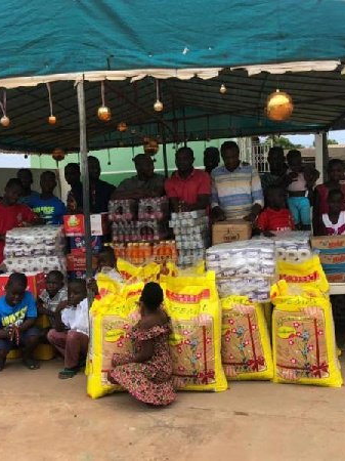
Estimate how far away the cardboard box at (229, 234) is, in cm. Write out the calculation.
Opposite edges: (211, 234), (251, 227)
Actual size ≈ 38.0 cm
Apparent size = sqrt((251 - 211)^2 + (234 - 227)^2) = 41 px
Focal length ≈ 500 px
Distance from the camera = focal length * actual size / apparent size = 500 * 38.0 / 41 = 463.4 cm
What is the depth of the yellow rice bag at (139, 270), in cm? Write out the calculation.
Opposite edges: (116, 266), (160, 271)
Actual size ≈ 38.6 cm
Apparent size = sqrt((160 - 116)^2 + (271 - 266)^2) = 44 px
Distance from the camera = focal length * actual size / apparent size = 500 * 38.6 / 44 = 438.6 cm
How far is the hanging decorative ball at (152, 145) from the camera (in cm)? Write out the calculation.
Opposite edges: (151, 137), (151, 156)
Actual size ≈ 29.2 cm
Apparent size = 156 - 137 = 19 px
Distance from the camera = focal length * actual size / apparent size = 500 * 29.2 / 19 = 768.4 cm
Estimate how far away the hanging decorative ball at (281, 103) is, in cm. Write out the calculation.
Opposite edges: (279, 90), (279, 121)
Actual size ≈ 24.4 cm
Apparent size = 121 - 90 = 31 px
Distance from the camera = focal length * actual size / apparent size = 500 * 24.4 / 31 = 393.5 cm
